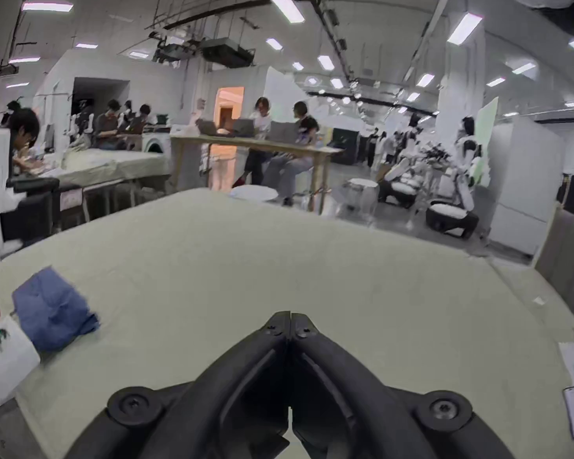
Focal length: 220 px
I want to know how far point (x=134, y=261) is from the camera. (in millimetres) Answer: I'd say 526 millimetres.
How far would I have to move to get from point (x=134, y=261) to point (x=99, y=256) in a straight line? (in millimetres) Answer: It comes to 129 millimetres.
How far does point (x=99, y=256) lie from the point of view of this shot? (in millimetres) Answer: The depth is 501 millimetres.
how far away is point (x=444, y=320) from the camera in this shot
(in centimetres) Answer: Maybe 44.0 centimetres.
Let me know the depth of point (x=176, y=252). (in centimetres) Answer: It's roughly 60.4 centimetres from the lens.
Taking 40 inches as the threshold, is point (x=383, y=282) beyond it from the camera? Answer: No
